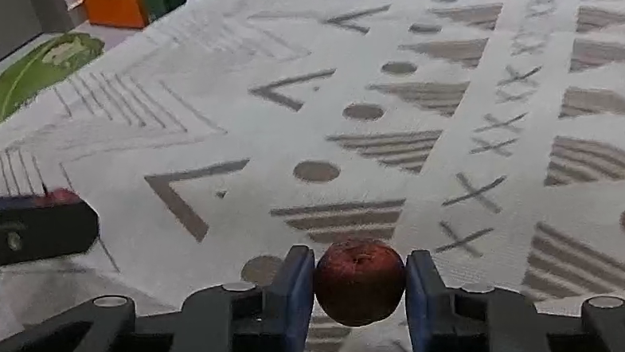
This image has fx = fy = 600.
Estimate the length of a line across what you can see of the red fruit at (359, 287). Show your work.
Physical size ≈ 1.9 cm
Edges: (359, 240), (359, 325)
Apparent size = 325 − 240 = 85 px
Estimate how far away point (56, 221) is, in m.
0.162
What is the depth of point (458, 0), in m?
0.374
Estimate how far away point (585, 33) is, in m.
0.311
